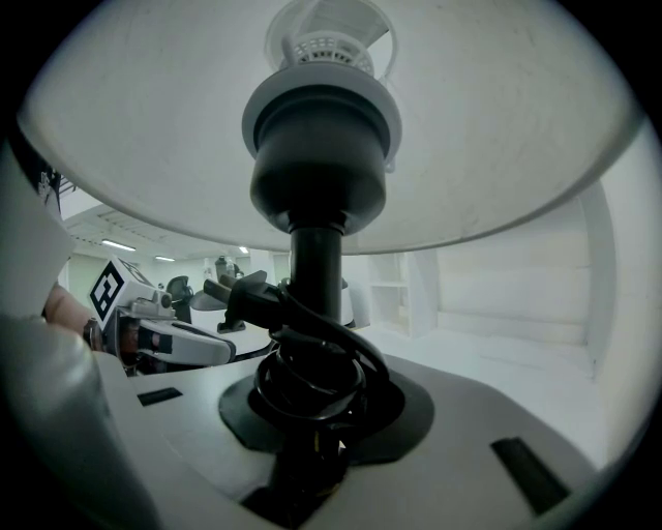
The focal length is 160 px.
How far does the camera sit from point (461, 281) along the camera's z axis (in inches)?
24.27

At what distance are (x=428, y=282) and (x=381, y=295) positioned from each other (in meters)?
0.293

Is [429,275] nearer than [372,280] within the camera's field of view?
Yes

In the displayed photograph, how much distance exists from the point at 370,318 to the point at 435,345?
392 millimetres

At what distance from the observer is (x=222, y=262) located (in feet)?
3.299

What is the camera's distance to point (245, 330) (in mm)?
851

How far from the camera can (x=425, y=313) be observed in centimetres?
66.5

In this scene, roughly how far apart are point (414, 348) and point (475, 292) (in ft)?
1.238

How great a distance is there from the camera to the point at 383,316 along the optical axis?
2.952ft

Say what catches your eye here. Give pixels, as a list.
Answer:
- black stem [316,274]

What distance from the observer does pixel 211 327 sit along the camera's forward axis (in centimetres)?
74.0

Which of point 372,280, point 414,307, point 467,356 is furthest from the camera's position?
point 372,280

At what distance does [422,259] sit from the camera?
0.678 meters

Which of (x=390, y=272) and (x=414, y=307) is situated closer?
(x=414, y=307)

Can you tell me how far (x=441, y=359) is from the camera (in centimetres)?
43.9

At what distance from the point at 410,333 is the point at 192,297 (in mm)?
1239

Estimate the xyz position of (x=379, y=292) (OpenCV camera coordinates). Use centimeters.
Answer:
(27.9, 15.7, 89.6)

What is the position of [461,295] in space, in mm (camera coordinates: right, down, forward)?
(621, 142, 616)
